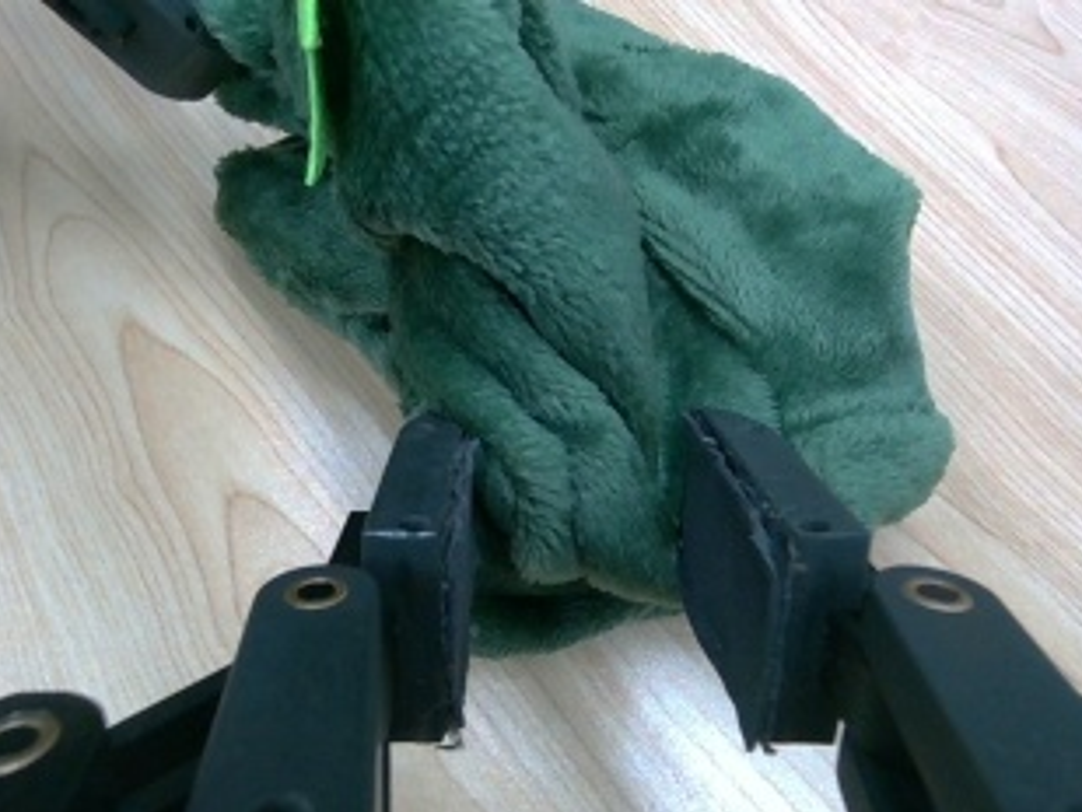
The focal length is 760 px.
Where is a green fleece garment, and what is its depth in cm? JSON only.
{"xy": [593, 236], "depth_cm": 10.1}
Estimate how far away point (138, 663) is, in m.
0.152
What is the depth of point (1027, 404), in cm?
18.2
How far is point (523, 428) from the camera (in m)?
0.113
